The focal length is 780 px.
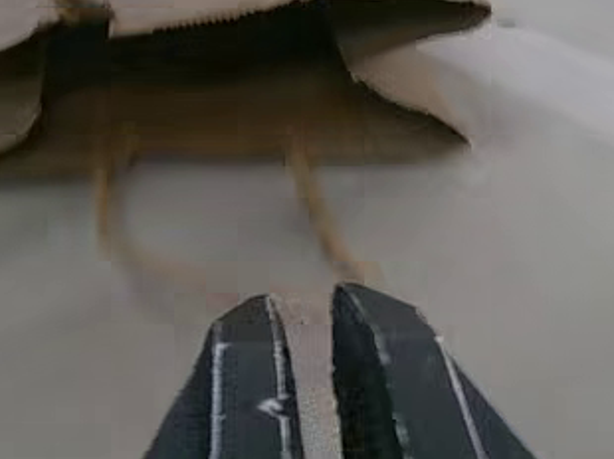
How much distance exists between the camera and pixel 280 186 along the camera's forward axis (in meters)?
0.256

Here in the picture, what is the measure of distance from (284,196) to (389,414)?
0.184 m

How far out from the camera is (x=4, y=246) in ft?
0.753

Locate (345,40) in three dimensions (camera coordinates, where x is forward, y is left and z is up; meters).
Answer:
(0.303, -0.014, 0.073)

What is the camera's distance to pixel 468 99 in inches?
11.87

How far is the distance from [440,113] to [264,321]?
21.8 centimetres

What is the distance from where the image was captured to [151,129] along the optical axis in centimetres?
27.2

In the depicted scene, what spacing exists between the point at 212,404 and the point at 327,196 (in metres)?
0.185

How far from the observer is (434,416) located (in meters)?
0.070

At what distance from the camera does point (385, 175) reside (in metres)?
0.264

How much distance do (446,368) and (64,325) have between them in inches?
6.04

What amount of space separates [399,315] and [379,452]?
0.019 metres

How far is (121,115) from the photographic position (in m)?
0.276

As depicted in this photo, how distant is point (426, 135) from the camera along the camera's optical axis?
11.14 inches

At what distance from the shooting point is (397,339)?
8.0 cm

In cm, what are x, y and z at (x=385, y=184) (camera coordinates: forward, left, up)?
(26.1, -2.5, 1.5)

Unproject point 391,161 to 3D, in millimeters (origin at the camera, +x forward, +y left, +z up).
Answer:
(270, -28, 23)

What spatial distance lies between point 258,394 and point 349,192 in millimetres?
187
